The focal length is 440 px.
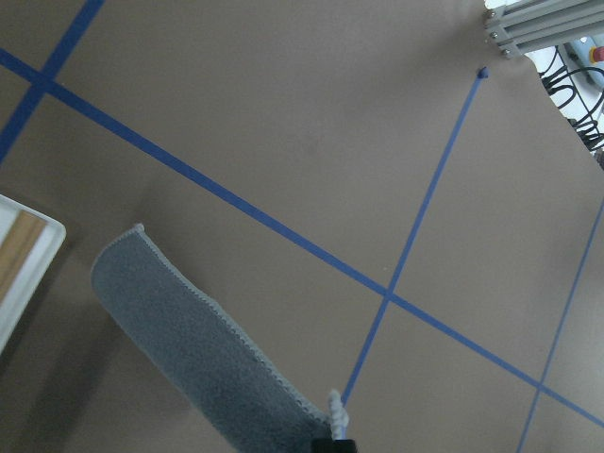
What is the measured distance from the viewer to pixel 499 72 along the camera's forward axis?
0.606 meters

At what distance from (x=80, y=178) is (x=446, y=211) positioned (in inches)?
16.82

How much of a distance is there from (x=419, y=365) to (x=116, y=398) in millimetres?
366

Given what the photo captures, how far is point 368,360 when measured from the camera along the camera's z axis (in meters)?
0.517

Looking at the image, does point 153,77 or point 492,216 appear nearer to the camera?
point 153,77

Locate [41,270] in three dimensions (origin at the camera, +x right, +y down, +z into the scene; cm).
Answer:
(-19.9, 3.1, 33.3)

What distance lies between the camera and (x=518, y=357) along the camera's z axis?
0.684 meters

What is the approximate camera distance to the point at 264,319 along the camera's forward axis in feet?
1.441

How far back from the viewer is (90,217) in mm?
348

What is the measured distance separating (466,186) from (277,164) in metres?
0.288

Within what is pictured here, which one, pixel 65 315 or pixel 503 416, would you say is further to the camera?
pixel 503 416

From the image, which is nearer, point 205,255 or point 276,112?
point 205,255

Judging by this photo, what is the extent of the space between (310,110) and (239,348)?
287 mm

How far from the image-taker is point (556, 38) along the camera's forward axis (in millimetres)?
544

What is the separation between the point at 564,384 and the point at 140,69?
827 mm

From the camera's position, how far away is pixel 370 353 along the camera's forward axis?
0.518 meters

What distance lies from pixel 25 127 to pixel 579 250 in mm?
822

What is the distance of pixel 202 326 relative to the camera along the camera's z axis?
0.242m

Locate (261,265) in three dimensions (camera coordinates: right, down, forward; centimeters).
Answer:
(-4.0, 3.6, 43.3)

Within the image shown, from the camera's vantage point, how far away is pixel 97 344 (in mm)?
359

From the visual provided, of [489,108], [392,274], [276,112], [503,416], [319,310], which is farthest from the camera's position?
[503,416]

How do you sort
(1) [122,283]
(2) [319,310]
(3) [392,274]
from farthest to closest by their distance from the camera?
1. (3) [392,274]
2. (2) [319,310]
3. (1) [122,283]

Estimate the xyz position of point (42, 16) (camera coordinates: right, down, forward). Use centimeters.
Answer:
(-19.0, -15.6, 32.0)
